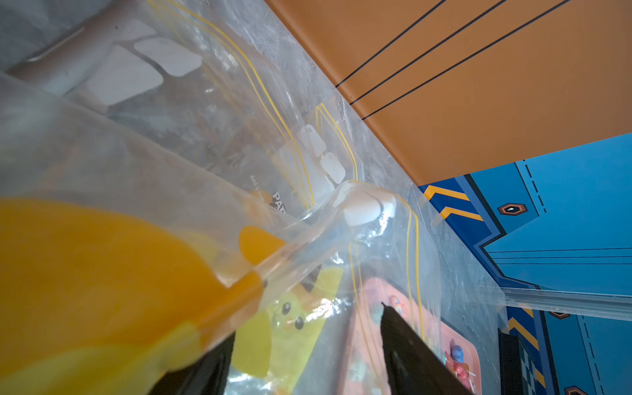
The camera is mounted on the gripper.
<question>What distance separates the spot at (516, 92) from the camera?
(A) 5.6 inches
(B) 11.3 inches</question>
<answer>B</answer>
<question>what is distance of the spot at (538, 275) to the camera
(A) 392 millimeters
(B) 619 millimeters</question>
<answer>B</answer>
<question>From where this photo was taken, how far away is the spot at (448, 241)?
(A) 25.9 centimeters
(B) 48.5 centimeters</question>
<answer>B</answer>
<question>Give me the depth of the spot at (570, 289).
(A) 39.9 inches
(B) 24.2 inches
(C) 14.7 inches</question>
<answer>B</answer>
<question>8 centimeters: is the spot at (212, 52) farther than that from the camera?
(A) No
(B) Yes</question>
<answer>B</answer>
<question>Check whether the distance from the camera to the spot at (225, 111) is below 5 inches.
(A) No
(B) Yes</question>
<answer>A</answer>
